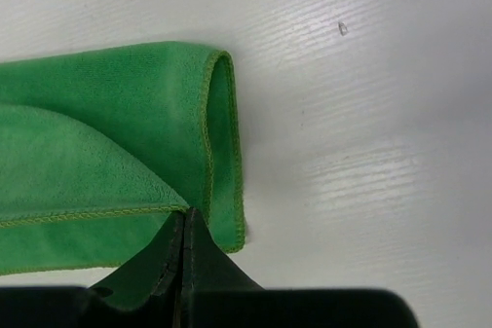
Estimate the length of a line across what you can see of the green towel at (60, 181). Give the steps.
Actual span: about 13.7 cm
Edges: (49, 57), (68, 267)
Span in the image = sqrt((68 - 49)^2 + (267 - 57)^2) = 211 px
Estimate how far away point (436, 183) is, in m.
0.217
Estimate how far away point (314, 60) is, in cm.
21.6
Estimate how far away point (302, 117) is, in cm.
22.3
